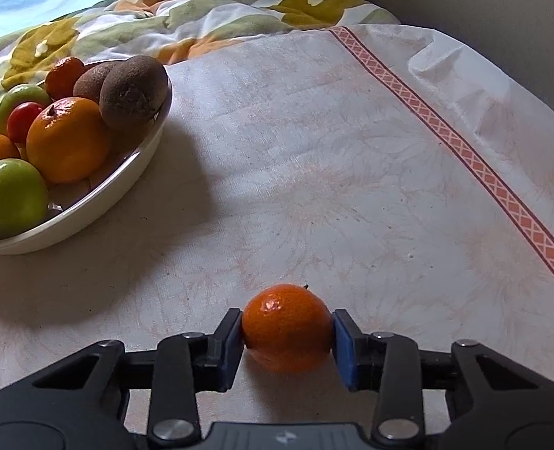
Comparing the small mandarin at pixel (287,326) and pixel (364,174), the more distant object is pixel (364,174).
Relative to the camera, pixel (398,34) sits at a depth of 31 centimetres.
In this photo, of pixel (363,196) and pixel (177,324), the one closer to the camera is pixel (177,324).
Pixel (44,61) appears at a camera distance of 74 centimetres.
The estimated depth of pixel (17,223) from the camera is 18 centimetres.
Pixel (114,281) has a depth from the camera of 20 centimetres.
